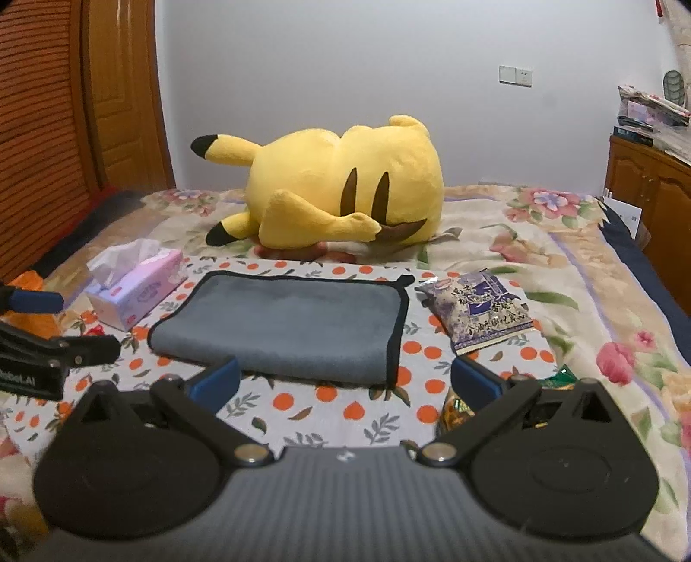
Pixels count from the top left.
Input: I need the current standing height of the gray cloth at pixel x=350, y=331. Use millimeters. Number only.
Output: 30
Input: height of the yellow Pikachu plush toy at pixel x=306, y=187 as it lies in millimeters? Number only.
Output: 197
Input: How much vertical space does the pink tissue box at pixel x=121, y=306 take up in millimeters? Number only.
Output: 54
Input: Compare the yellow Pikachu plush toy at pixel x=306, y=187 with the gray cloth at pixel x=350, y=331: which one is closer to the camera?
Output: gray cloth
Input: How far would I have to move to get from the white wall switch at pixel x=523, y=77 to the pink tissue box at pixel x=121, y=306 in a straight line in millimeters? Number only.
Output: 1732
